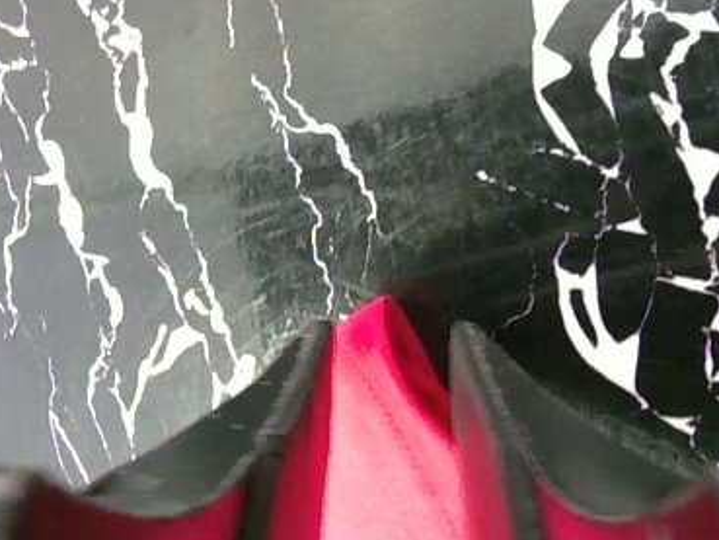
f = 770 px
**depth of pixel (462, 47)
A. 27.6 centimetres B. 14.1 centimetres**
B

**depth of pixel (682, 26)
A. 12.1 centimetres B. 24.6 centimetres C. 6.0 centimetres D. 2.9 centimetres**
A

**depth of pixel (287, 114)
A. 7.6 centimetres B. 16.5 centimetres**
B

**depth of pixel (636, 110)
A. 12.7 centimetres B. 22.2 centimetres**
A

**depth of pixel (476, 100)
A. 4.4 centimetres B. 14.2 centimetres C. 7.9 centimetres**
B

